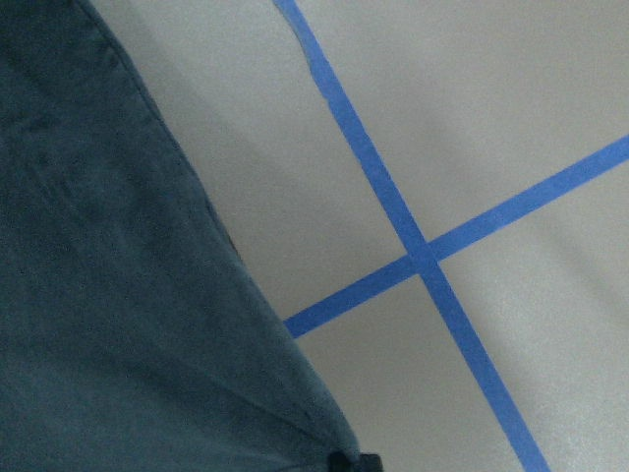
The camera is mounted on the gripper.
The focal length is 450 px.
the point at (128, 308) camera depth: 8.1 inches
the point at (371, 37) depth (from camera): 8.5 inches
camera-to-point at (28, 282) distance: 8.2 inches
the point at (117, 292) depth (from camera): 8.1 inches
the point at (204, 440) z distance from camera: 7.5 inches
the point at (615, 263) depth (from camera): 8.1 inches
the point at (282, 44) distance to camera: 8.6 inches
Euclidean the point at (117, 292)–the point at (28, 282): 1.7 inches
